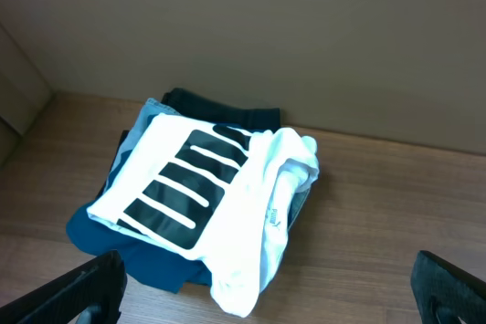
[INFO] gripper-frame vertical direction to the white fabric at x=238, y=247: down
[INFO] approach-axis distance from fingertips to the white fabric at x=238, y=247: 168 mm
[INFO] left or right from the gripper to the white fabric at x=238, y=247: left
